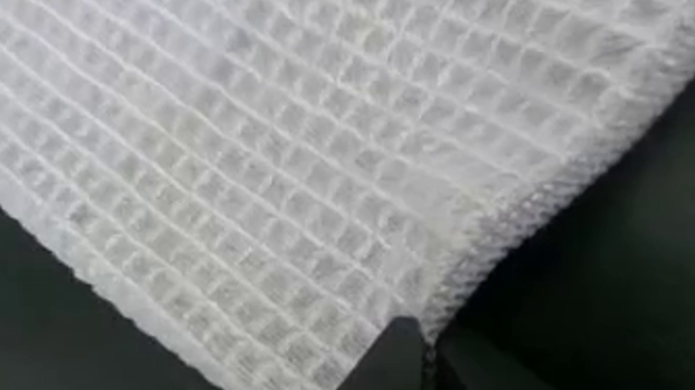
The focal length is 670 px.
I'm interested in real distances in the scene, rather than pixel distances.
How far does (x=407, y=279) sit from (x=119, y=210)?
6.7 centimetres

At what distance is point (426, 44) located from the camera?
0.12 meters

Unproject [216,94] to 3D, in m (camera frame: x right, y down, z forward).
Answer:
(-0.027, -0.021, 0.139)

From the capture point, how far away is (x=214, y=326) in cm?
13.4

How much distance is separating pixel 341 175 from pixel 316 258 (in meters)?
0.02

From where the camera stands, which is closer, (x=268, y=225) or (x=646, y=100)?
(x=646, y=100)

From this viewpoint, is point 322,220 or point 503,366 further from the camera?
point 322,220

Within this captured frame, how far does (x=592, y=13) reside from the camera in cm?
11.1

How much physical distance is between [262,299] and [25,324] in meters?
0.07

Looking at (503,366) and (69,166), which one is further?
(69,166)

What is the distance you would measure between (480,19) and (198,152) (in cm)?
6.2

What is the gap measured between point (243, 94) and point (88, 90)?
40 millimetres

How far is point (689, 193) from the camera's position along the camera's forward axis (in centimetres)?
11.8

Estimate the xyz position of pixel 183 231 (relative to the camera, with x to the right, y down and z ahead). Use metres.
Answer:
(-0.034, 0.008, 0.139)

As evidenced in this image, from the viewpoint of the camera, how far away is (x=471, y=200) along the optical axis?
0.12m

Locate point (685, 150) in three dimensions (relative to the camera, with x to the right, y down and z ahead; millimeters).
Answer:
(60, -8, 119)

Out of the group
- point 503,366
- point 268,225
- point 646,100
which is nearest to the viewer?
point 503,366

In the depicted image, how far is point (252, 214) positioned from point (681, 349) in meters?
0.08

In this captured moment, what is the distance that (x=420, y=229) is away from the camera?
119 millimetres

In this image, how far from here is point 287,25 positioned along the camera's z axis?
134mm

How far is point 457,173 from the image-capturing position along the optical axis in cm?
11.8

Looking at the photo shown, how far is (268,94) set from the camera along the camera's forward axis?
0.14m

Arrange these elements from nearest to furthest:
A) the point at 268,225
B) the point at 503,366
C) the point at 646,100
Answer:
the point at 503,366 → the point at 646,100 → the point at 268,225
